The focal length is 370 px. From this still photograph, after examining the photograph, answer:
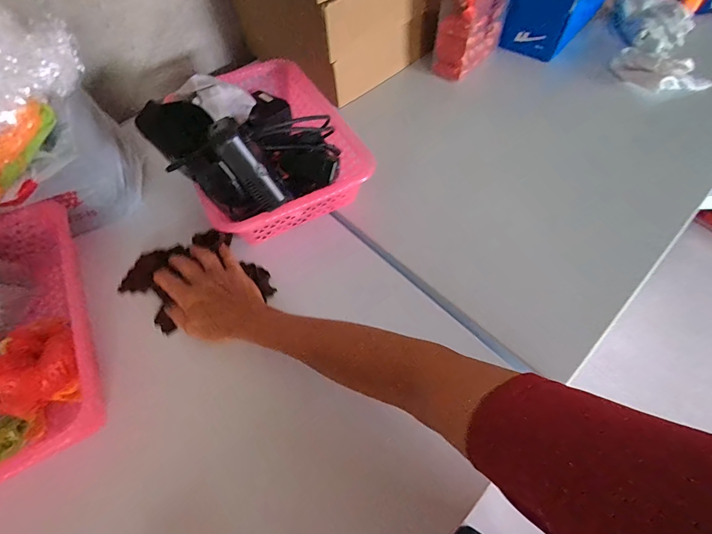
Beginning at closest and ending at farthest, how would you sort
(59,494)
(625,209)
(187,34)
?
(59,494) → (187,34) → (625,209)

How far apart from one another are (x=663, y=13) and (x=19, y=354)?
1.110 metres

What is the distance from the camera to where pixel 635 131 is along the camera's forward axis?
2.578 ft

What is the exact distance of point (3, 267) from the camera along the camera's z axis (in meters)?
0.420

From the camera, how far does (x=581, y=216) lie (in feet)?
3.700

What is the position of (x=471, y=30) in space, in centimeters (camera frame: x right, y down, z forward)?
(18.8, -38.8, 61.8)

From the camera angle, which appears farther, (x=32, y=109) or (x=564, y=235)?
(x=564, y=235)

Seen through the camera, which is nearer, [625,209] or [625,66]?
[625,66]

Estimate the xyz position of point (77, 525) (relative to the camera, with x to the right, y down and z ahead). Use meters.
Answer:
(-0.308, 0.284, 0.403)

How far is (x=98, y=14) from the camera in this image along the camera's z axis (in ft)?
1.821

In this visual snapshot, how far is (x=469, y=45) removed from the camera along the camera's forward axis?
0.631 meters

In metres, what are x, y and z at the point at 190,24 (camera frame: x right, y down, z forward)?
(-0.297, -0.433, 0.654)

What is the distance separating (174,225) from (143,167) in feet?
0.391

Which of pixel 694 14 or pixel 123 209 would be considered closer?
pixel 123 209

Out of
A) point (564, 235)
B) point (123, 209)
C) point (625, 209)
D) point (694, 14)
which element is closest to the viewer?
point (123, 209)

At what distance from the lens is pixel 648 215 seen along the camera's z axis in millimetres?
1013

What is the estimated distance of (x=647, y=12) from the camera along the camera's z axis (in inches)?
28.58

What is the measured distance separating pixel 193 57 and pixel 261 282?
50.7cm

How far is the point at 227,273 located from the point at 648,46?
83.2 centimetres

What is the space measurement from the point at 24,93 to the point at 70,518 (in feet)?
1.468

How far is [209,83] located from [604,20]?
2.572 feet

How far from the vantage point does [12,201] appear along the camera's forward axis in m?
0.391

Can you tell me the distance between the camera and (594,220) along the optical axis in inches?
43.73
